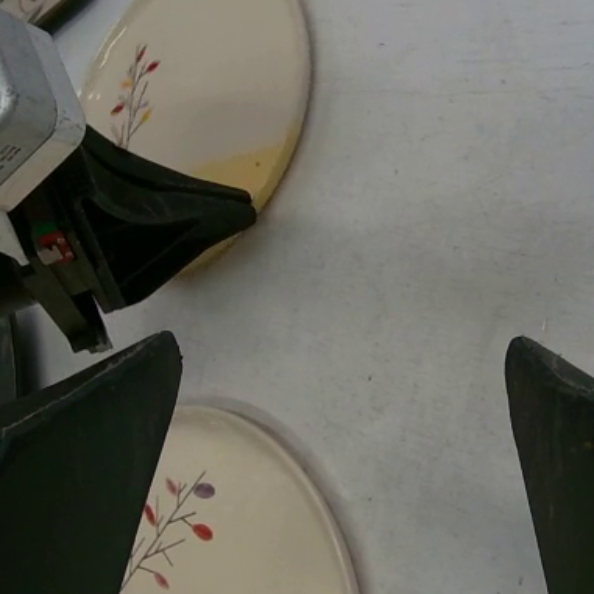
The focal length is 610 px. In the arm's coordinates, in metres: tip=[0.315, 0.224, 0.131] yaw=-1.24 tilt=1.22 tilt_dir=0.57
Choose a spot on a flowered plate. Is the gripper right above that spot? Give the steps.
Flowered plate: pixel (239, 563)
Where the gripper would land: (509, 388)
Gap right in the picture ≈ -0.134 m
Gap up in the picture ≈ -0.077 m
Picture right, in the arm's axes = (cos(yaw), sin(yaw)) = (cos(-1.24), sin(-1.24)) = (0.325, -0.946)
Picture up, in the arm's axes = (-sin(yaw), cos(yaw)) = (0.946, 0.325)
Move = gap right × picture right + gap up × picture up = -0.134 × (0.325, -0.946) + (-0.077) × (0.946, 0.325) = (-0.116, 0.102) m
New position = tip + move = (0.315, 0.224) + (-0.116, 0.102) = (0.199, 0.326) m
Distance to move = √((-0.116)² + 0.102²) = 0.154 m
Lined up (within 0.02 m)? 0.154 ≥ 0.02, so no
